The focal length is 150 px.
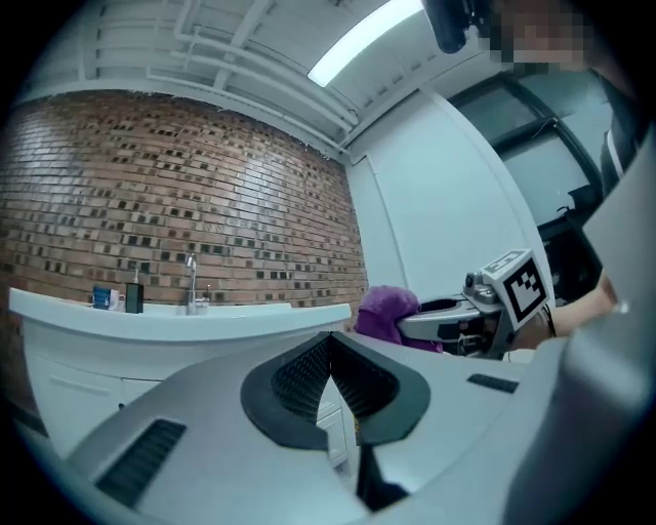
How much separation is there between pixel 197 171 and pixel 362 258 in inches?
58.92

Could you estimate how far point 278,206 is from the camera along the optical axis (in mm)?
1036

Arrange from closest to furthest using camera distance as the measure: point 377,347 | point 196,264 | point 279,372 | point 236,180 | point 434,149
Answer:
point 279,372, point 377,347, point 196,264, point 236,180, point 434,149

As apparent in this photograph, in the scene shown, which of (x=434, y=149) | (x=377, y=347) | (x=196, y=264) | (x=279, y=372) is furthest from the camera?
(x=434, y=149)

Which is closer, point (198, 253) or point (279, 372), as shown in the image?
point (279, 372)

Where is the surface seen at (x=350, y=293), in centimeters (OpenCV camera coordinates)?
(18.3, 29.7, 126.7)

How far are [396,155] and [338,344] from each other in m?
1.76

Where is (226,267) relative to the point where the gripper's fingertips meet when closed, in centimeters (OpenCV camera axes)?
(-54.2, -0.7, 61.3)

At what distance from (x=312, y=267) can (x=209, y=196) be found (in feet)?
2.62

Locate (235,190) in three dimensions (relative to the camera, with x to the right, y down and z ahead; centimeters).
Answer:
(-58.9, -43.3, 84.9)

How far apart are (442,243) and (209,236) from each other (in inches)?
58.94

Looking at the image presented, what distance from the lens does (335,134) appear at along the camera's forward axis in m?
1.82

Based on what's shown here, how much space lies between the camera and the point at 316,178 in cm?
140.5

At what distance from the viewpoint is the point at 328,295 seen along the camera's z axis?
43.96 inches

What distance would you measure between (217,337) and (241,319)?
6.3cm

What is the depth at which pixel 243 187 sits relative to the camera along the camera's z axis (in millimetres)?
893

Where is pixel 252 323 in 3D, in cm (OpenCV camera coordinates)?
(-16.8, 14.6, 31.0)

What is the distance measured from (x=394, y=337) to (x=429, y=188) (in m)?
1.35

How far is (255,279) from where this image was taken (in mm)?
813

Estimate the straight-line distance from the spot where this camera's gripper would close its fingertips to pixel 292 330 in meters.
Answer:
0.31

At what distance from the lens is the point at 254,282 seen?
2.639 feet

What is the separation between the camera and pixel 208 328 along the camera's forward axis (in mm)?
248

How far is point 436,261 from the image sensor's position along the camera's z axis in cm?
101.5

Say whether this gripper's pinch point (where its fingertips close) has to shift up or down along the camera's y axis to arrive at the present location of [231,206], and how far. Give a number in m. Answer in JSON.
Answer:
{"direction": "up", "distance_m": 0.364}

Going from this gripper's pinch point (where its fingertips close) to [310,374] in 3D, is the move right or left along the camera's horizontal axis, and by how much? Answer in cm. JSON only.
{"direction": "left", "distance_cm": 1.9}

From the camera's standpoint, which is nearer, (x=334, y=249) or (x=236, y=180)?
(x=236, y=180)
